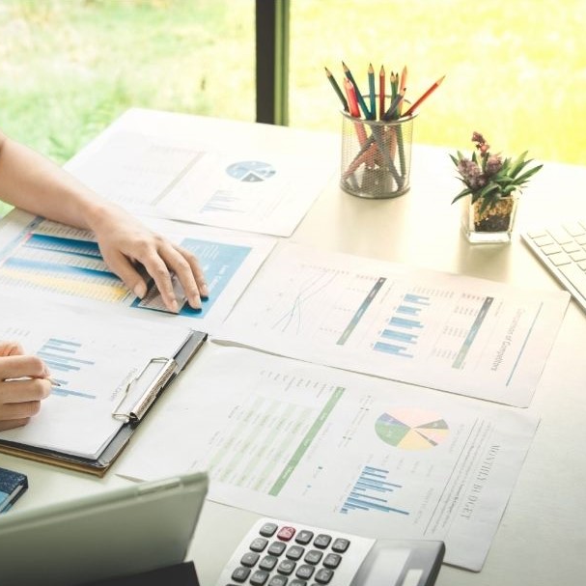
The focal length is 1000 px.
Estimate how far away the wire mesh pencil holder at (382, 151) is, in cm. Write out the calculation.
Edge pixels: (377, 121), (377, 199)
Actual span across the line of sight ≈ 11.9 cm
Span in pixels = 199 - 121 = 78 px
Depth = focal length · actual span / span in pixels = 1000 · 11.9 / 78 = 152.6 cm
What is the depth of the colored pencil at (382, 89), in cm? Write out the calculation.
Edge pixels: (382, 65), (381, 119)
Actual span across the line of sight ≈ 8.1 cm
Span in pixels = √((382 - 381)² + (119 - 65)²) = 54 px
Depth = focal length · actual span / span in pixels = 1000 · 8.1 / 54 = 150.0 cm
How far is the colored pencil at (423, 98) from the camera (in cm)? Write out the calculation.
Edge pixels: (445, 76), (404, 117)
Actual span across the line of sight ≈ 8.5 cm
Span in pixels = √((445 - 404)² + (117 - 76)²) = 58 px
Depth = focal length · actual span / span in pixels = 1000 · 8.5 / 58 = 146.6 cm
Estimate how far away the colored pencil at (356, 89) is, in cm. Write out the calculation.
Edge pixels: (341, 60), (369, 118)
Actual span across the line of sight ≈ 9.4 cm
Span in pixels = √((369 - 341)² + (118 - 60)²) = 64 px
Depth = focal length · actual span / span in pixels = 1000 · 9.4 / 64 = 146.9 cm
